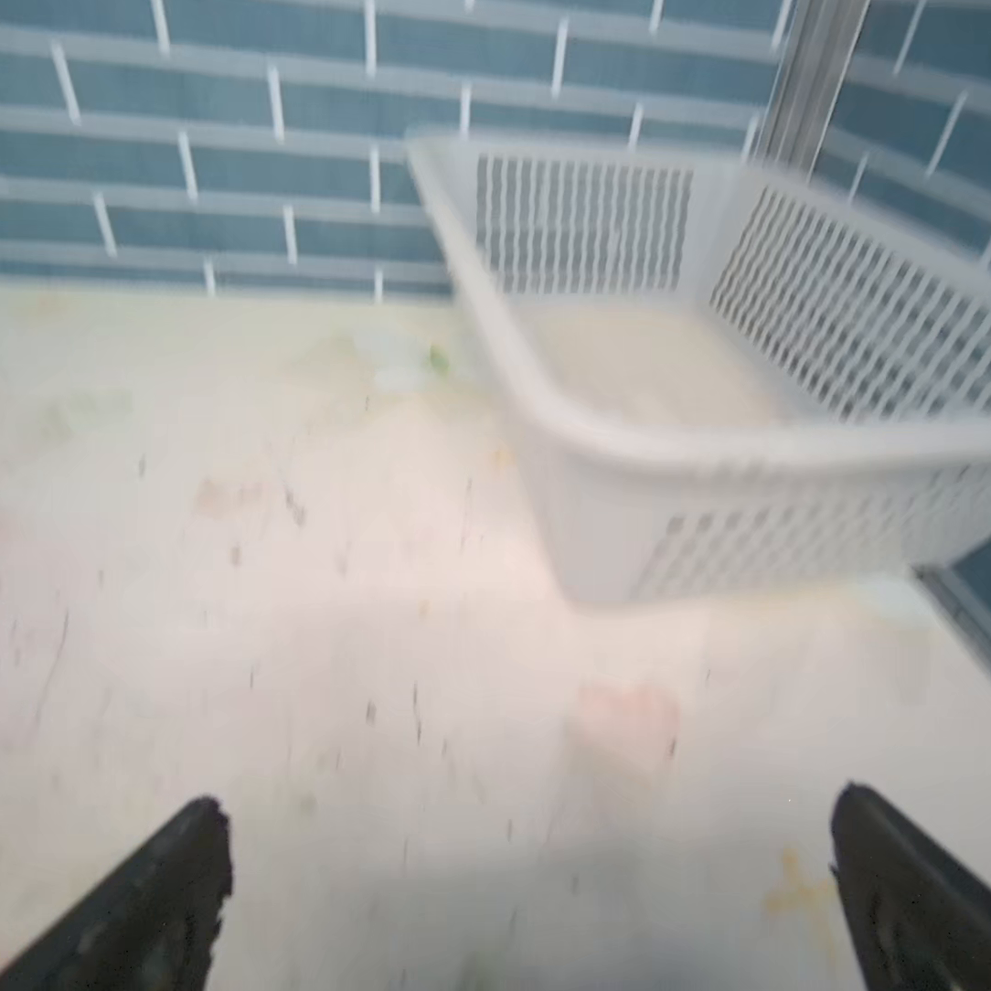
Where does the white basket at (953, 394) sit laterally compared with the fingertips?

right by 213 mm

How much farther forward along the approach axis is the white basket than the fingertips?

218 mm

